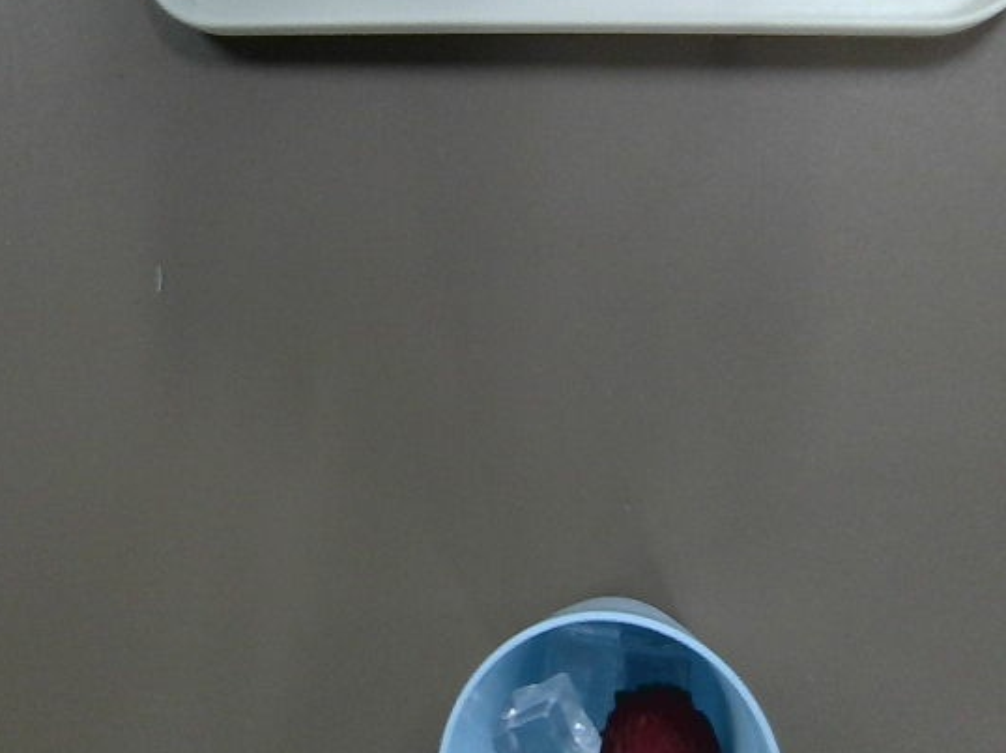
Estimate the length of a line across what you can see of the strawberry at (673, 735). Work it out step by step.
Real size ≈ 3.1 cm
Endpoints: (603, 735), (715, 735)
Size in the image = 715 - 603 = 112 px
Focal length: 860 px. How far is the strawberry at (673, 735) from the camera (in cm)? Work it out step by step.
Depth = focal length · real size / size in the image = 860 · 3.1 / 112 = 23.8 cm
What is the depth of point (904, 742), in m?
0.25
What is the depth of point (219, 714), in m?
0.29
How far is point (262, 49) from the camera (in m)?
0.32
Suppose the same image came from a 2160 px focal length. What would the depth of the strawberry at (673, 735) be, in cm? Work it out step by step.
Depth = focal length · real size / size in the image = 2160 · 3.1 / 112 = 59.8 cm
